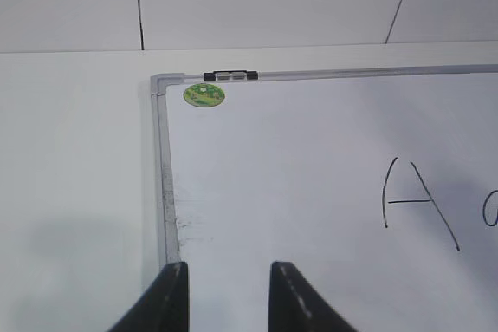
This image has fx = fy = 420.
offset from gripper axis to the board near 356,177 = right 14 cm and down 9 cm
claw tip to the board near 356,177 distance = 38 cm
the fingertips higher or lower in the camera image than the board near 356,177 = lower
